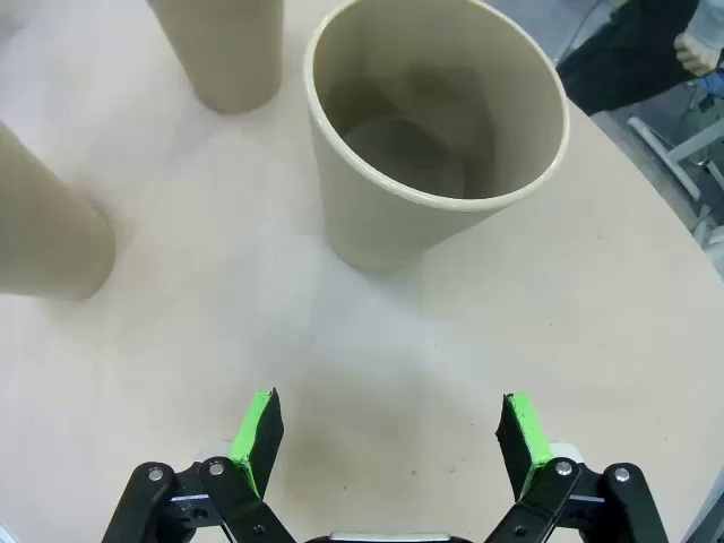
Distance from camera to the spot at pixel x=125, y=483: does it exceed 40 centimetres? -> No
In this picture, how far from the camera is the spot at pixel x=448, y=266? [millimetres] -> 261 millimetres
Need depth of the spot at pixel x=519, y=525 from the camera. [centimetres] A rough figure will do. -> 7 centimetres
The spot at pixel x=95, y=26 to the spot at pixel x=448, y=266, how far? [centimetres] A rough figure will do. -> 37 centimetres
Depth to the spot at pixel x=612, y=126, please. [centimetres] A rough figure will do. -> 135 centimetres
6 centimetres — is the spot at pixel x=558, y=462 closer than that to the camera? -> No
